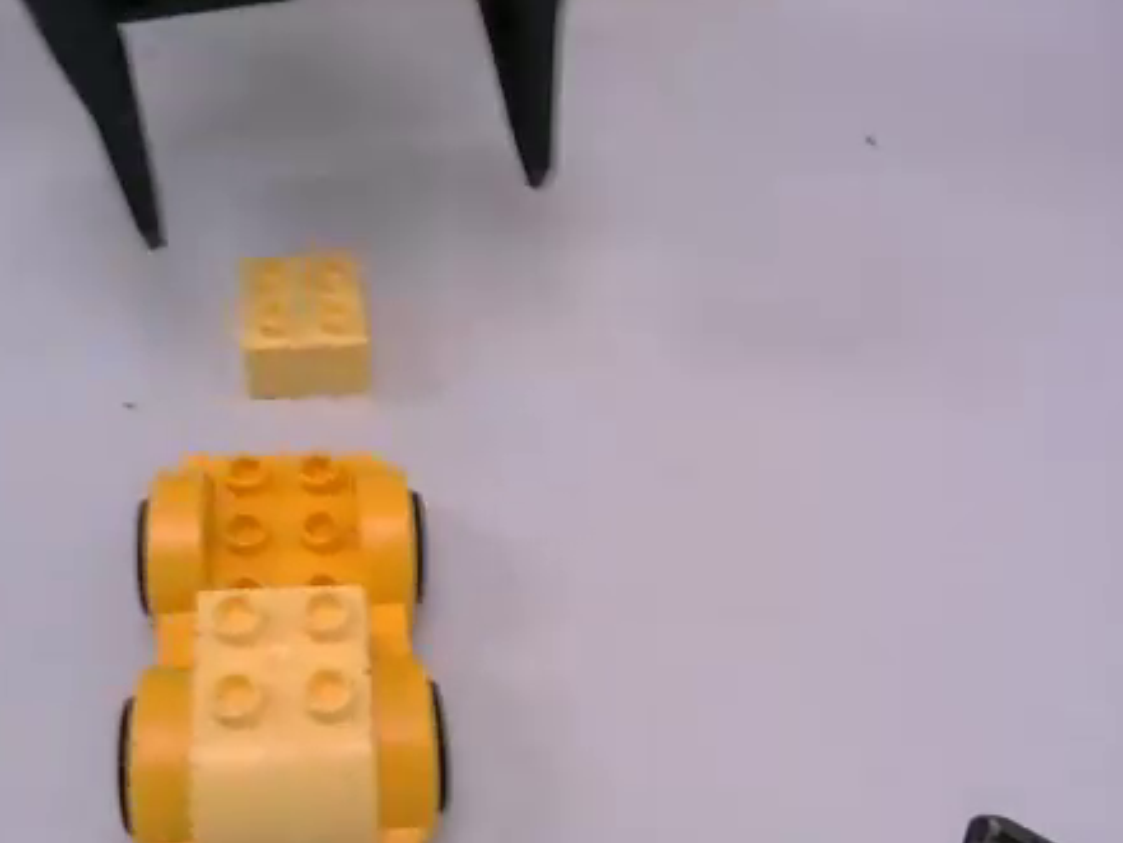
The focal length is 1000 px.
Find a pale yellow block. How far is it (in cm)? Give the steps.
Location: (286, 775)
Edges: (193, 740), (374, 727)
Size in pixels = sqrt((374 - 193)**2 + (740 - 727)**2) = 181 px
Real size ~ 3.1 cm
Depth = focal length * real size / size in pixels = 1000 * 3.1 / 181 = 17.1 cm
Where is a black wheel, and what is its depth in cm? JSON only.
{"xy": [123, 800], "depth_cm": 18.4}
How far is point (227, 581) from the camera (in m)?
0.21
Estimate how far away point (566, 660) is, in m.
0.23
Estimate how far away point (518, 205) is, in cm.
32.7
